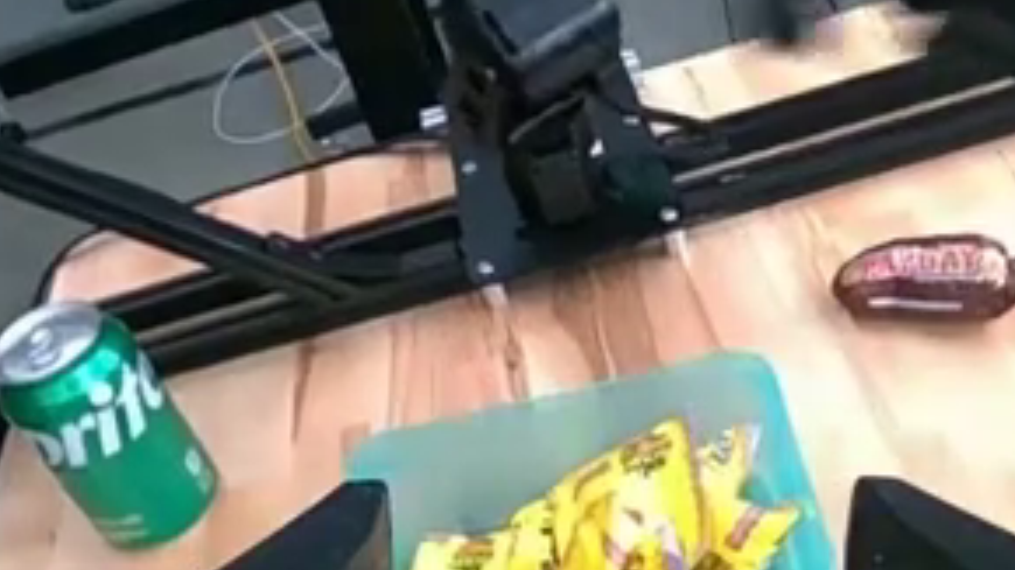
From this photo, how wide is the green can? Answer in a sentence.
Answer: The width across the green can works out to 6 centimeters.
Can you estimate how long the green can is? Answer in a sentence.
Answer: The longest measurement of the green can is around 13 centimeters.
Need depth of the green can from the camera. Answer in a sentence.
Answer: As far as I can tell, the green can is 51 centimeters from the camera.
